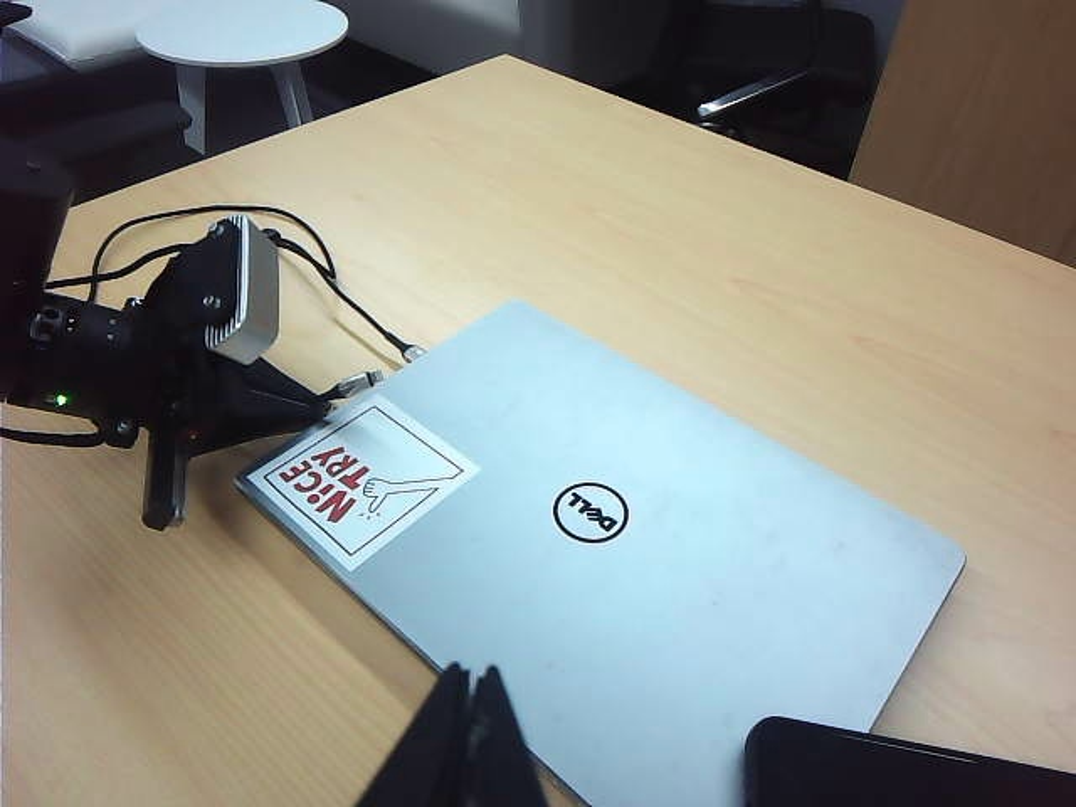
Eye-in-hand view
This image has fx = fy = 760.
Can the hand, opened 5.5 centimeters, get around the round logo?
yes
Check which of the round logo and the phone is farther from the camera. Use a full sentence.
Given the round logo and the phone, the farther one from the lens is the round logo.
